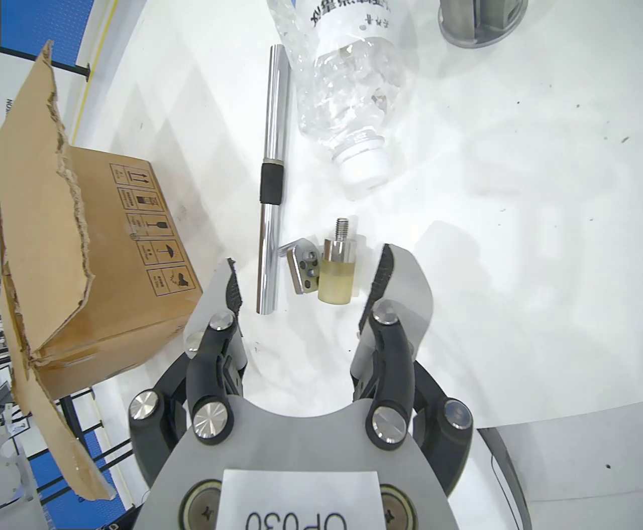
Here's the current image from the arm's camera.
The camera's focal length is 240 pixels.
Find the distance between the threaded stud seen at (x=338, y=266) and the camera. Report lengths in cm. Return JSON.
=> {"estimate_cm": 16.8}
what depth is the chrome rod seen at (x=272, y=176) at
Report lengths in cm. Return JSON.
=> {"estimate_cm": 19.8}
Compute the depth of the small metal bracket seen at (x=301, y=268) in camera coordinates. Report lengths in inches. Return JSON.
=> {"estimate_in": 7.4}
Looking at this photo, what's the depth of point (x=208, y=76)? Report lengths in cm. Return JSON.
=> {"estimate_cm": 24.6}
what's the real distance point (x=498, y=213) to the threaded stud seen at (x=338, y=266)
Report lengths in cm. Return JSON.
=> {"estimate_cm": 10.1}
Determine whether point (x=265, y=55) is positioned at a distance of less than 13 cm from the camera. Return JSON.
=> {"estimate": false}
